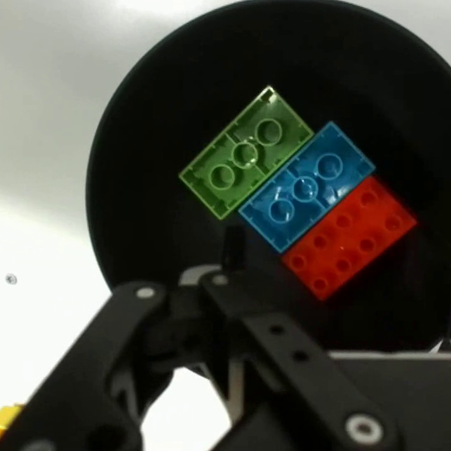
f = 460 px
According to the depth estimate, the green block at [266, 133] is 0.22 m from the camera.
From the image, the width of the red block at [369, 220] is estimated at 0.03 m.
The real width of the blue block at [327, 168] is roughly 0.03 m.
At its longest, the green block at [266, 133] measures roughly 0.06 m.
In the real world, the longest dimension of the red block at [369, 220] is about 0.06 m.
